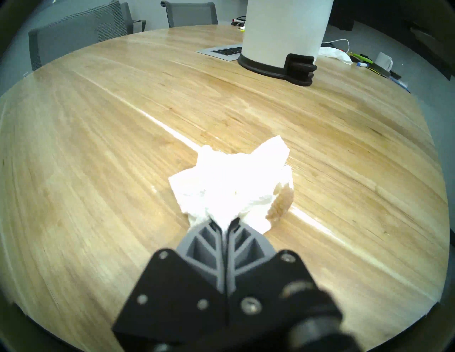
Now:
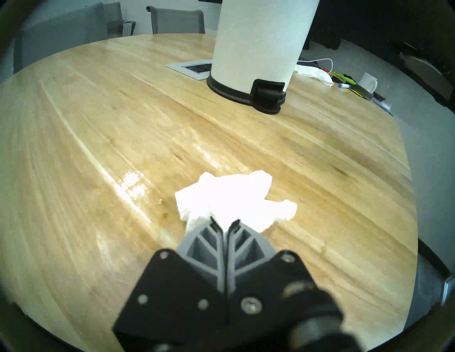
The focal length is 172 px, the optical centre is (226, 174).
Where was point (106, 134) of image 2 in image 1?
[165, 105]
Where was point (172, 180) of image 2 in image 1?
[237, 137]
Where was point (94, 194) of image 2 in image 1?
[171, 149]
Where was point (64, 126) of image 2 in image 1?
[119, 101]
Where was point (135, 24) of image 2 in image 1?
[146, 23]
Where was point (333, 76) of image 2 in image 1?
[351, 56]
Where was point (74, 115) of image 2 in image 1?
[126, 92]
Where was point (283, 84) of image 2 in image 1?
[312, 58]
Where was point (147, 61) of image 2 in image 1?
[177, 49]
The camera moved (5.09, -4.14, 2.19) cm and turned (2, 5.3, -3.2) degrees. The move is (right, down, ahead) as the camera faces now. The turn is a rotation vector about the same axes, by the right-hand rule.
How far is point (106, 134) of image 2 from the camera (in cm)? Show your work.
In image 1: (165, 105)
Lens distortion: too large to triangulate
Estimated depth ~ 19.8 cm
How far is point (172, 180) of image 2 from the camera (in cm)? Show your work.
In image 1: (237, 137)
Lens distortion: small
With the camera's turn undone = (237, 137) rotated by (-2, -5.3, 3.2) degrees = (223, 144)
Parallax in x = 223 - 172 = 51 px
Pixels from centre = 223 - 226 = -3 px
Depth = (focal length * move right - pixels from centre * move ahead) / parallax = (172 * 5.09 - (-3) * 2.19) / 51 = (875.48 - (-6.57)) / 51 = 882.05 / 51 = 17.3 cm
